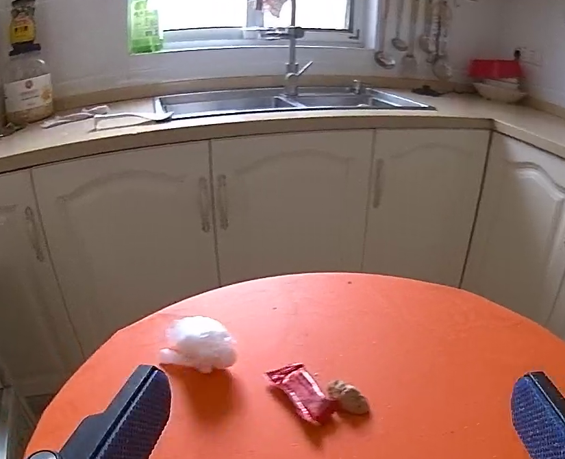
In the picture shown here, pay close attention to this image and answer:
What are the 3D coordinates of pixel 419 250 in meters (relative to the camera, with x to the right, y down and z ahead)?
(0.488, 0.074, 1.504)

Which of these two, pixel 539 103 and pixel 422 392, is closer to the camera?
pixel 422 392

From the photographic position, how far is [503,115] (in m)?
1.370

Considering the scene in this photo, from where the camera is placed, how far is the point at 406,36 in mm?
1751

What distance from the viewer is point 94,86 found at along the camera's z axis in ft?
4.664

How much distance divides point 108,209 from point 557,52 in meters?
1.828

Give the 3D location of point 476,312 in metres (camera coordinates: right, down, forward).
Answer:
(0.218, 0.094, 0.453)

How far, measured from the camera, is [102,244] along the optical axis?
3.634 ft

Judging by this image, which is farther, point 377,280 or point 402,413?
point 377,280

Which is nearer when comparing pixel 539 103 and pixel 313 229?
pixel 313 229

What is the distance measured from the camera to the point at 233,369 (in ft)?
1.262

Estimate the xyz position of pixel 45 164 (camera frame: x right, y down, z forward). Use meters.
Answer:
(-0.603, -0.164, 0.975)

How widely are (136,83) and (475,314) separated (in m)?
1.426

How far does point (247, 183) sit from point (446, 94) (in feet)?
3.509

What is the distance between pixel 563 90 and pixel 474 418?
1.755m

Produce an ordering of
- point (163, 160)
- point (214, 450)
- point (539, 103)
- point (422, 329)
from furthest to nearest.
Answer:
point (539, 103) > point (163, 160) > point (422, 329) > point (214, 450)

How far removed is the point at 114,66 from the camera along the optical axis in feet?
4.670

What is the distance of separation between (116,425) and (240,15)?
1799mm

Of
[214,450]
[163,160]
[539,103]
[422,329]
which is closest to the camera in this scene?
[214,450]

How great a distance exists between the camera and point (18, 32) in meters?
1.161

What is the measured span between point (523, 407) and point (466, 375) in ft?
0.994

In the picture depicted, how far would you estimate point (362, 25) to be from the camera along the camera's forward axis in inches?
68.60

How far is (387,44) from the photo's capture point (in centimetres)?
174.1
